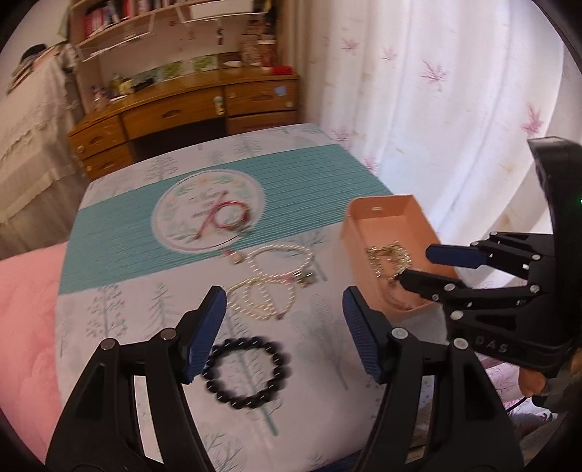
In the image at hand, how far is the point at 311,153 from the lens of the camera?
487 millimetres

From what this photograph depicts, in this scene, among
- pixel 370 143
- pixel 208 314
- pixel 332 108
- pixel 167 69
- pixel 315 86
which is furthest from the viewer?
pixel 167 69

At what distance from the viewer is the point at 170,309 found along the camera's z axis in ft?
0.814

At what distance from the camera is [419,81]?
1.045ft

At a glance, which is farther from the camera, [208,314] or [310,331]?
[310,331]

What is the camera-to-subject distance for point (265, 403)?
0.596 feet

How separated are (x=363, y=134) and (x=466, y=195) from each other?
37.4 cm

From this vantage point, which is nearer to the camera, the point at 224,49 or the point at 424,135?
the point at 424,135

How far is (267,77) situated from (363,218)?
0.837m

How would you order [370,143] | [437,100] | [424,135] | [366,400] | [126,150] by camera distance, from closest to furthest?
[366,400] → [437,100] → [424,135] → [370,143] → [126,150]

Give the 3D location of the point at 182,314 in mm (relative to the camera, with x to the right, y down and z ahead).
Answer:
(-129, 109, 246)

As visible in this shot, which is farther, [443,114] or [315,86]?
[315,86]

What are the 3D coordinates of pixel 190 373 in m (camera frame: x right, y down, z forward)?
(-0.034, 0.053, 0.063)

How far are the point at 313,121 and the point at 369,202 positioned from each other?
66.7 cm

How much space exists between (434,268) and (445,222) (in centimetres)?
17.0

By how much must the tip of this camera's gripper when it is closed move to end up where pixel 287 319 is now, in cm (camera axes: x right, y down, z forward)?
(0.3, 7.3, 11.8)

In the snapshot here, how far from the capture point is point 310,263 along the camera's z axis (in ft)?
0.983

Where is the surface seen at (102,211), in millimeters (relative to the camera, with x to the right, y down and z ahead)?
(-396, -37, 363)

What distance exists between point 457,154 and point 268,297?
0.451m

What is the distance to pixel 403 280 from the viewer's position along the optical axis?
0.156 meters

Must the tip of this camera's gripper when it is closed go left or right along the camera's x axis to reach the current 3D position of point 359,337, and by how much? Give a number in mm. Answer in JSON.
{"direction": "right", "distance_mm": 34}

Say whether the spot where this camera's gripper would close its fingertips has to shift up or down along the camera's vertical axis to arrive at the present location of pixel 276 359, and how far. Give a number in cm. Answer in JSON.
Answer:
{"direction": "down", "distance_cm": 10.8}

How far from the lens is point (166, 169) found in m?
0.450

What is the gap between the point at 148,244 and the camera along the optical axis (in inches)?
12.33

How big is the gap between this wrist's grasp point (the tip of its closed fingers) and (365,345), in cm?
6.2

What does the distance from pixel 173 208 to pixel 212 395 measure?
1.017 feet

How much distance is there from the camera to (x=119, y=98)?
0.866m
